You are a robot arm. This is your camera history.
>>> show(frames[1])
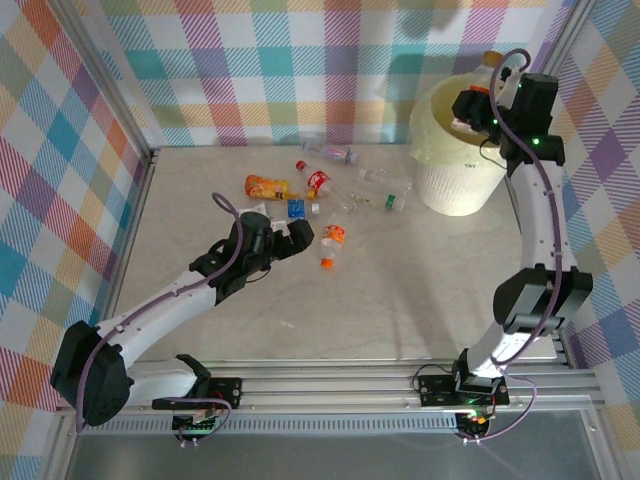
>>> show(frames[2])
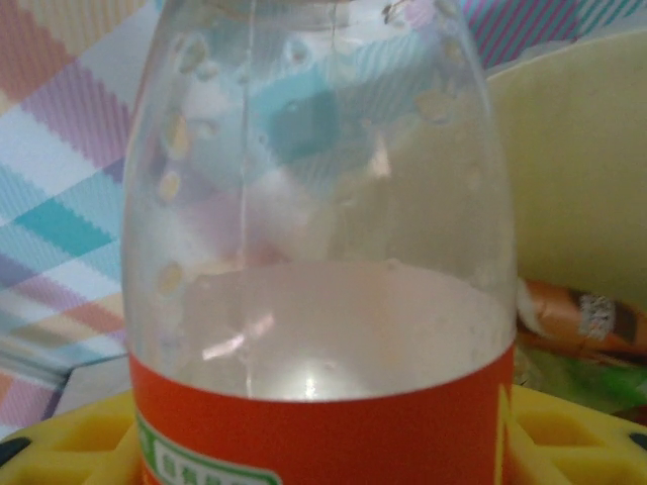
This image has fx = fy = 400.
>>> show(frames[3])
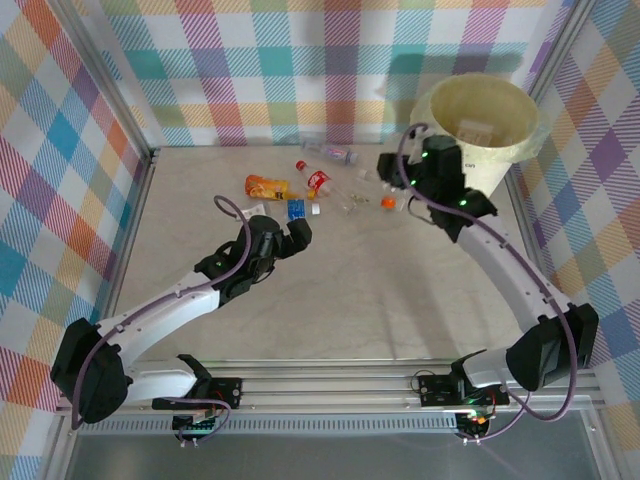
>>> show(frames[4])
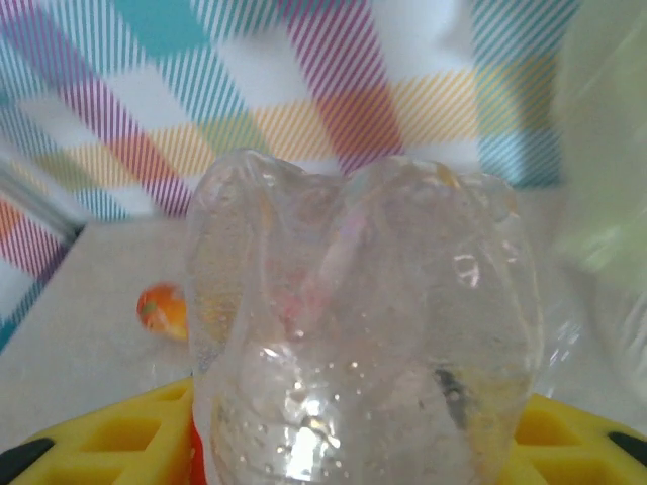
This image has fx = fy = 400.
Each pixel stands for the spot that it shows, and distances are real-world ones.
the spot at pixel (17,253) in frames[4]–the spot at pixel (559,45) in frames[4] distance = 34.7 inches
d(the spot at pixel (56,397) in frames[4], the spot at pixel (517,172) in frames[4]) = 26.5 inches
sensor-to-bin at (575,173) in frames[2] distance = 10.5 inches
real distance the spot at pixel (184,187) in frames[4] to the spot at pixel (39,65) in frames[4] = 9.4 inches
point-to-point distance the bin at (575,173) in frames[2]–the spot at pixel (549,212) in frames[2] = 1.5 inches
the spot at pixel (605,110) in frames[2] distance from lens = 9.0 inches
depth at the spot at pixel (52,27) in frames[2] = 11.8 inches
